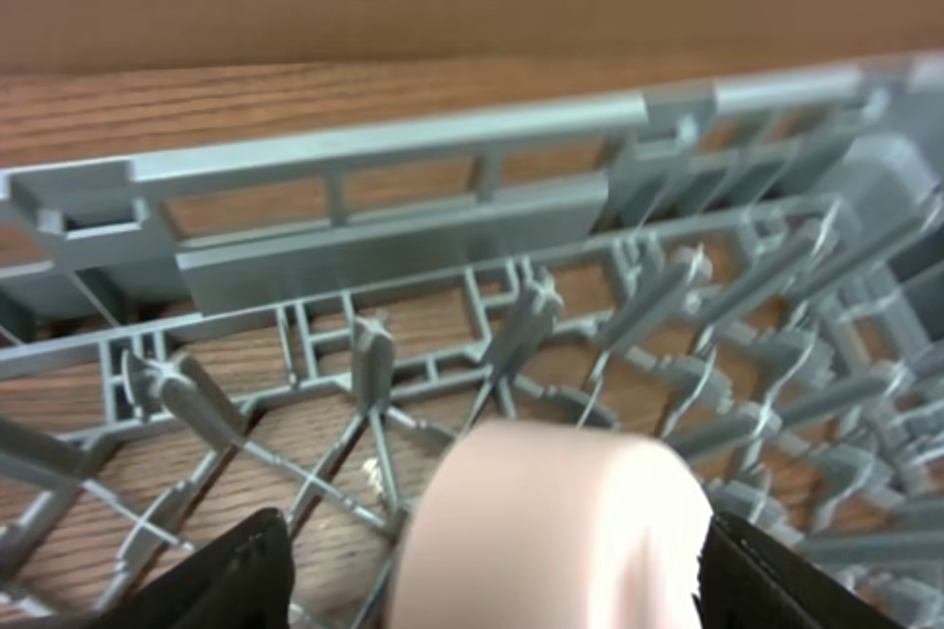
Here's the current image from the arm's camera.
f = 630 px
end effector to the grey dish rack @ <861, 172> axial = 21.9 centimetres
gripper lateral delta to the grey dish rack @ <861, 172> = Right by 16.9 centimetres
